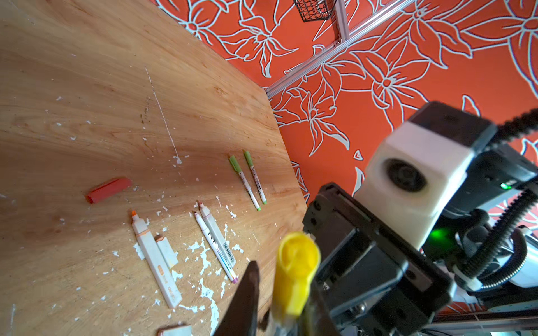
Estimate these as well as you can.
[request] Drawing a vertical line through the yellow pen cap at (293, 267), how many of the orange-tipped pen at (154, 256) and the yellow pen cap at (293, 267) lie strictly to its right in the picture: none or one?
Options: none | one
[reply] none
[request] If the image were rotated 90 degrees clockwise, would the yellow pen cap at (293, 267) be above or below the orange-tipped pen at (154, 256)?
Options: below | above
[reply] below
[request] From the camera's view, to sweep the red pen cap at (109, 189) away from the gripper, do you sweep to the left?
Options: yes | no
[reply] yes
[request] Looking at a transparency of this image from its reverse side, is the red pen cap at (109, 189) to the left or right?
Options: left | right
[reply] right
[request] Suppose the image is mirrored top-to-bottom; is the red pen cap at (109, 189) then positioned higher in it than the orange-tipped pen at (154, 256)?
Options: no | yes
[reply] no
